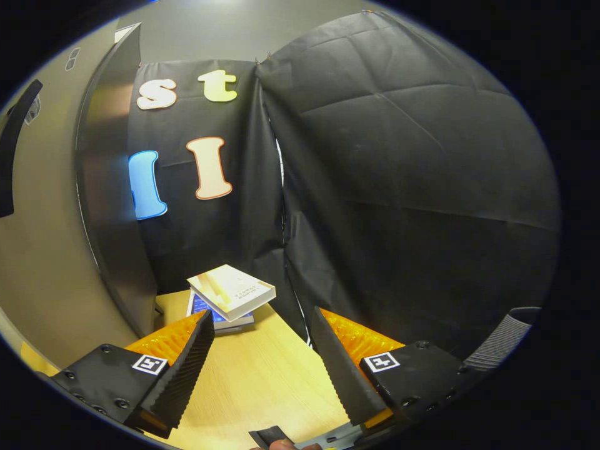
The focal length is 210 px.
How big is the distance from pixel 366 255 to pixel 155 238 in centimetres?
76.5

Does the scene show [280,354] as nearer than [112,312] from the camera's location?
No

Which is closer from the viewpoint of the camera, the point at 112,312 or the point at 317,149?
the point at 112,312

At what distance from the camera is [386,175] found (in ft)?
1.607

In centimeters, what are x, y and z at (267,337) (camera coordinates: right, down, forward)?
(-7.3, 34.8, 45.5)

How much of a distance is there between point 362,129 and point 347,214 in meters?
0.310

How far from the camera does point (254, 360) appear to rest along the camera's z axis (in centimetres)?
37.3

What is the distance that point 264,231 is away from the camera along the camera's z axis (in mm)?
889

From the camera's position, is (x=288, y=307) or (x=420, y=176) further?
(x=288, y=307)

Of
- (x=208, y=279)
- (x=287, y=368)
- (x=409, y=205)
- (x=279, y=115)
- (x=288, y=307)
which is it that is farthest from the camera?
(x=288, y=307)

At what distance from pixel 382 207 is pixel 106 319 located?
685 mm

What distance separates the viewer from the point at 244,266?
0.901m

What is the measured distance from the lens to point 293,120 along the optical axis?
2.300 ft

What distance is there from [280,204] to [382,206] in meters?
0.493

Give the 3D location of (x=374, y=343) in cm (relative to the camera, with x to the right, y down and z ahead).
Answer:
(4.7, 7.5, 9.0)

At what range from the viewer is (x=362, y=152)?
523 mm

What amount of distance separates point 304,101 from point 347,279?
76.8 centimetres

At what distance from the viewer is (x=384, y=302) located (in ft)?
1.895

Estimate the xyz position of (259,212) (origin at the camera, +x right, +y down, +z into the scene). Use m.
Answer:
(-0.179, -0.066, 0.873)

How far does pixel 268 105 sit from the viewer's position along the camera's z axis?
798mm

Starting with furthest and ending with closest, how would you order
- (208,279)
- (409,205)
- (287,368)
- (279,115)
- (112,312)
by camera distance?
(279,115)
(208,279)
(409,205)
(287,368)
(112,312)

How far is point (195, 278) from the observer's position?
0.574 meters

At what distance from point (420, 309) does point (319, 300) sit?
467mm
